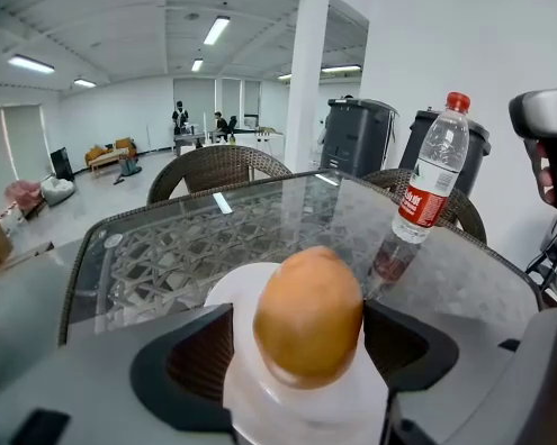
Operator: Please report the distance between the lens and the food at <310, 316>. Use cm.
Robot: The depth of the food at <310, 316> is 6.5 centimeters.
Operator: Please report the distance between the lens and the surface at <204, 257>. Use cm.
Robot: The depth of the surface at <204, 257> is 21.3 centimeters.
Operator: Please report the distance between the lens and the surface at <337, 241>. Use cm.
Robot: The depth of the surface at <337, 241> is 23.9 centimeters.
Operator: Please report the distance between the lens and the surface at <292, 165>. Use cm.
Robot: The depth of the surface at <292, 165> is 187.7 centimeters.
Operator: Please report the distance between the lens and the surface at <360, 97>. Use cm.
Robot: The depth of the surface at <360, 97> is 174.1 centimeters.
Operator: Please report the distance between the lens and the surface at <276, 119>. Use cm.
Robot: The depth of the surface at <276, 119> is 550.4 centimeters.
